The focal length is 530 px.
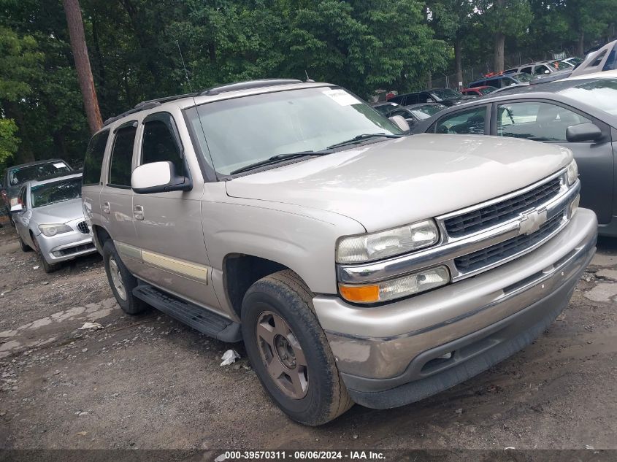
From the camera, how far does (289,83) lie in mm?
4285

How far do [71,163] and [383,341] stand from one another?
25.0 meters

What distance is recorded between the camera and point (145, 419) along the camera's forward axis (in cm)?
343

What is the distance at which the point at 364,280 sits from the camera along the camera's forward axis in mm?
2328

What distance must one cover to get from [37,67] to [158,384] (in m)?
16.9

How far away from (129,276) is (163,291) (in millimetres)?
708

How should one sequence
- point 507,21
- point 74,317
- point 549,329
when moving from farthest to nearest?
point 507,21 > point 74,317 > point 549,329

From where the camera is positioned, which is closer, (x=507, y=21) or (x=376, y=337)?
(x=376, y=337)

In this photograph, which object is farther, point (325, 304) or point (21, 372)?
point (21, 372)

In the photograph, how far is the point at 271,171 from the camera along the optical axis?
3260 mm

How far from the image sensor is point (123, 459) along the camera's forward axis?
3.02m

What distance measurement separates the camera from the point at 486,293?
2.44m

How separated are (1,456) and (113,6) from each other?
23.4 m

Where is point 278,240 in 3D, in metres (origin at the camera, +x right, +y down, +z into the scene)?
(-0.15, 0.05, 2.69)

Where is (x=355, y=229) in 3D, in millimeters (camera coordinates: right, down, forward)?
(205, -6, 2322)

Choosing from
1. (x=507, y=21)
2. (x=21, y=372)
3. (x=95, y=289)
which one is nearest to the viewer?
(x=21, y=372)

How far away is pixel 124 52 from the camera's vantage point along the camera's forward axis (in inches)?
897

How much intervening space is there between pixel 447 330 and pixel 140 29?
2192 centimetres

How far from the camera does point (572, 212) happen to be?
3281 millimetres

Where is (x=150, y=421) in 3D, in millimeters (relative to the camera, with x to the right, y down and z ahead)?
(-1019, 1225, 3396)

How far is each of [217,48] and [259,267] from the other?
16.7m

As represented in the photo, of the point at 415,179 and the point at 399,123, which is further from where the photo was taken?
the point at 399,123

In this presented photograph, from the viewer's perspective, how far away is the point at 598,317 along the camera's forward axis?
382 cm
